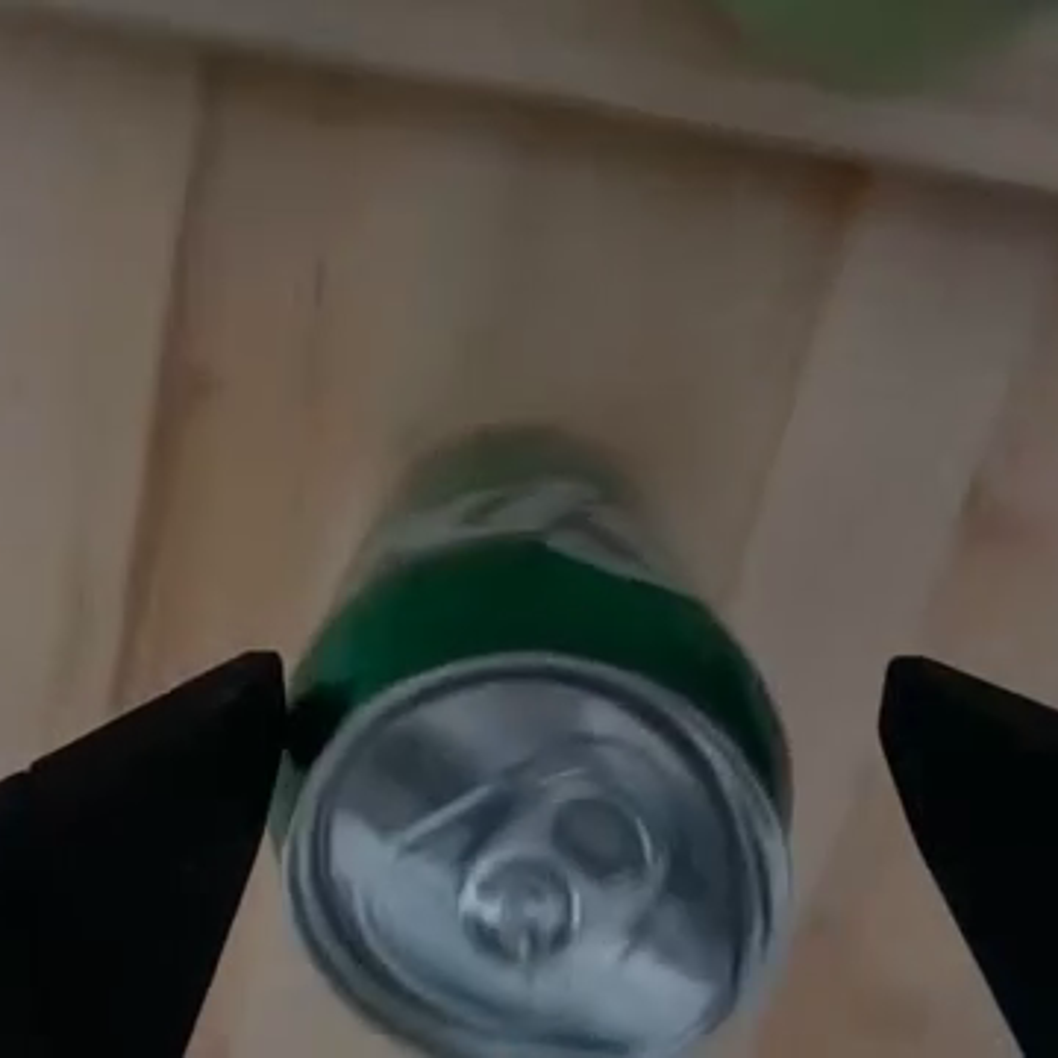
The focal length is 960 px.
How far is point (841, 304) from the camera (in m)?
0.207
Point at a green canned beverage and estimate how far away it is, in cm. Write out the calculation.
Location: (530, 827)
Opposite edges: (292, 743), (783, 743)
Apparent span = 783 − 292 = 491 px
Real span ≈ 5.6 cm
Distance from the camera = focal length × real span / apparent span = 960 × 5.6 / 491 = 10.9 cm
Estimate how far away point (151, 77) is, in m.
0.194
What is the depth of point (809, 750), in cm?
23.6
